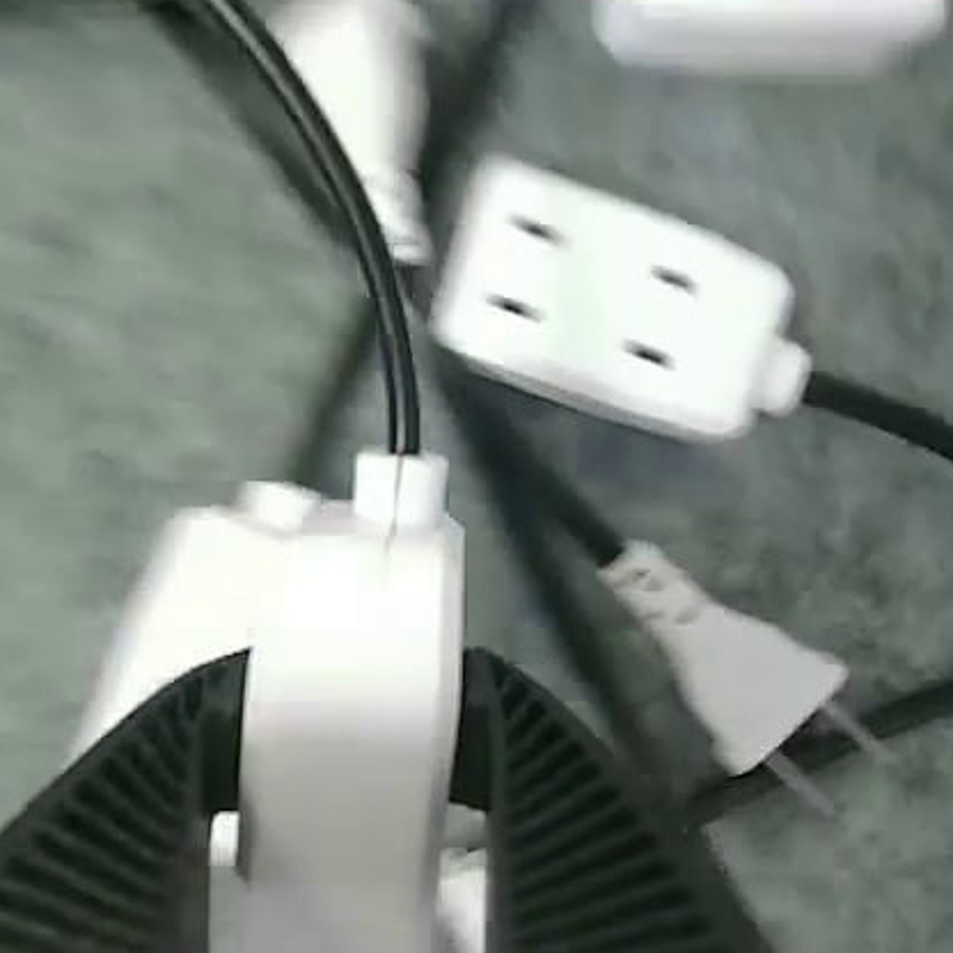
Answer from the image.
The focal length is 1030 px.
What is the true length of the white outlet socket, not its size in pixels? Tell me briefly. I'd say 6.1 centimetres.
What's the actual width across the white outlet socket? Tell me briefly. Around 3.2 centimetres across.
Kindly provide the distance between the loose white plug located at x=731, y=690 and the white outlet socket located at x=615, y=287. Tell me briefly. Looks like 6.8 centimetres.
